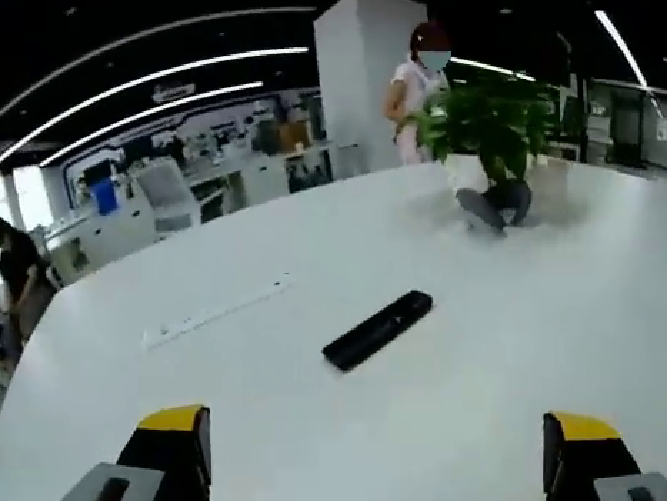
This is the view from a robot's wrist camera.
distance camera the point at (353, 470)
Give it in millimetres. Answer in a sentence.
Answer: Measured from the camera, the point at (353, 470) is 191 mm away.
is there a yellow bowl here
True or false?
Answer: False.
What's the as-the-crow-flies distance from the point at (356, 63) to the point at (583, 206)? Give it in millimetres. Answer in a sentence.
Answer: The segment joining the point at (356, 63) and the point at (583, 206) has a length of 2688 mm.
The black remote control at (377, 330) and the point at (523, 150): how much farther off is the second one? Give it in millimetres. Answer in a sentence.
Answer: The camera's distance to the point at (523, 150) is greater than its distance to the black remote control at (377, 330) by 175 mm.
